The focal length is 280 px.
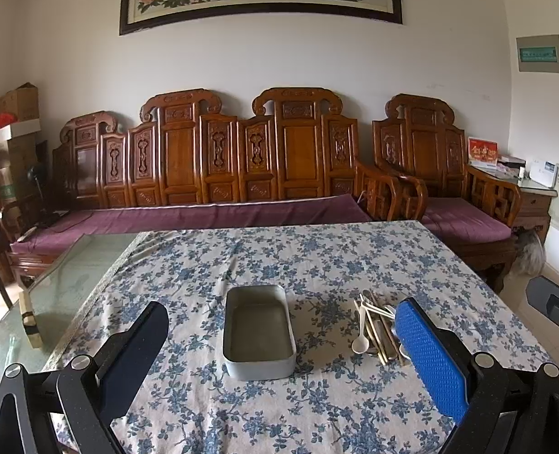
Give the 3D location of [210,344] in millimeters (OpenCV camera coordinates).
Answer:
(-133, 228, 497)

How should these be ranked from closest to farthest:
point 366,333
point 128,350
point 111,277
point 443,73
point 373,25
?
1. point 128,350
2. point 366,333
3. point 111,277
4. point 373,25
5. point 443,73

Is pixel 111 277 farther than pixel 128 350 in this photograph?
Yes

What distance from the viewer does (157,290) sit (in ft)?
2.137

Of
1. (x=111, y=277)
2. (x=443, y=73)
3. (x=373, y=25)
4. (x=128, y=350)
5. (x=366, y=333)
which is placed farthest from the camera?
(x=443, y=73)

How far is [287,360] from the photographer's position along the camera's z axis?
1.324 feet

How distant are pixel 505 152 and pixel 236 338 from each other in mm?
2316

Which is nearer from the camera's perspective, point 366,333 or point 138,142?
point 366,333

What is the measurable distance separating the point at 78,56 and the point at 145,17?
575 mm

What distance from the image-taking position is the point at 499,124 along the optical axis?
1542 millimetres

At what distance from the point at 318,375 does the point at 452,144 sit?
174.1 cm

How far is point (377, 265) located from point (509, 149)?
1920mm

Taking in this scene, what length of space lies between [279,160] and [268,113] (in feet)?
0.939

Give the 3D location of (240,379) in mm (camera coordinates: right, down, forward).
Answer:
(-66, 255, 417)

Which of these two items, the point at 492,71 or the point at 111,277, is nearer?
the point at 111,277

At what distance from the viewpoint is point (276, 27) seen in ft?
4.420

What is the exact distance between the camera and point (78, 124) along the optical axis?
144.9cm

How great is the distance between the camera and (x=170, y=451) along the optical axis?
0.933 feet

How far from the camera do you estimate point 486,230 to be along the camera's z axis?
109.7 centimetres

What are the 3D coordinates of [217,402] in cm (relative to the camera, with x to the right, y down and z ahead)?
(-9.9, 28.2, 37.8)

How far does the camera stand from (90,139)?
58.52 inches

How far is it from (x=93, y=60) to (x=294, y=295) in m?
1.942

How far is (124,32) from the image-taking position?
126.9cm
